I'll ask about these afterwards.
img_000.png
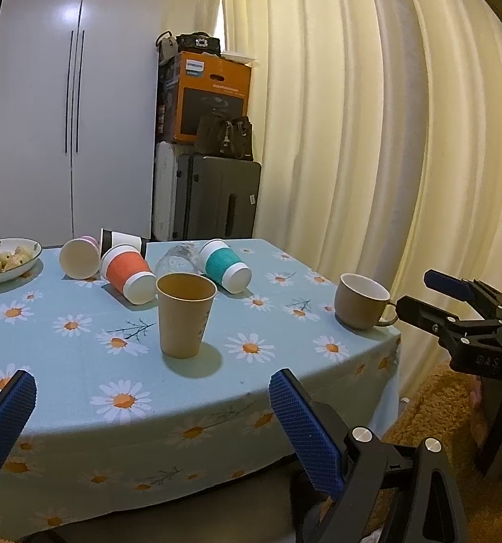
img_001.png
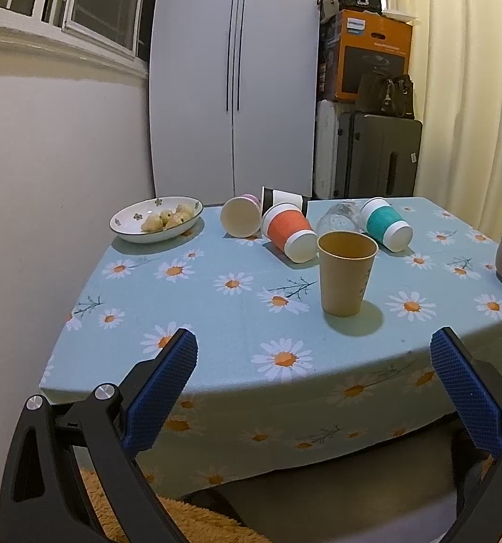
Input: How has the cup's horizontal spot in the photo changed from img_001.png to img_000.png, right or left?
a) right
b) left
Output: b) left
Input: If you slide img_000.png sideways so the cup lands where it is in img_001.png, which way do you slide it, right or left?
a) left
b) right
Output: b) right
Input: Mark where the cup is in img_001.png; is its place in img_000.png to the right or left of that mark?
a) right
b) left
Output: b) left
